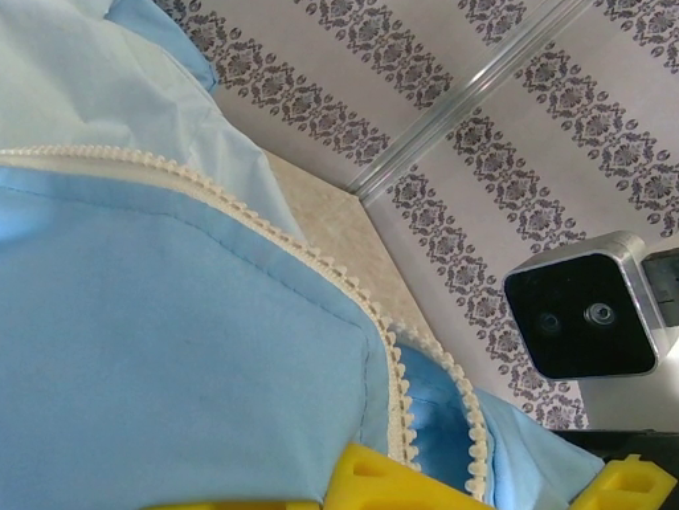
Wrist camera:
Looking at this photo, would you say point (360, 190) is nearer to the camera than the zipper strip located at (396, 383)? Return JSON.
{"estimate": false}
